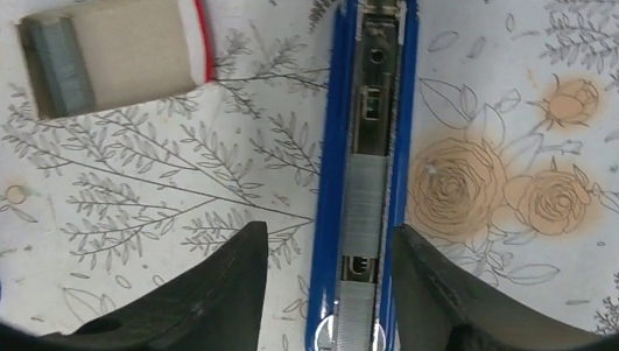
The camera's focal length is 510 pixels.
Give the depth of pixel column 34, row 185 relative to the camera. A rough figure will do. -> The camera is 21 centimeters from pixel column 34, row 185.
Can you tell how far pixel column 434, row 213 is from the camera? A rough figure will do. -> 20 centimeters or so.
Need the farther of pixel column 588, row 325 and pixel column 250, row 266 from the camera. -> The farther one is pixel column 588, row 325.
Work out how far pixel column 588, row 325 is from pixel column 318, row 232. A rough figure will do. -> Roughly 12 centimeters in a straight line.
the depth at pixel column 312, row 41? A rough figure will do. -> 19 centimeters, roughly.
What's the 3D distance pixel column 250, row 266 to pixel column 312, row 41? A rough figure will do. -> Estimated: 10 centimeters.
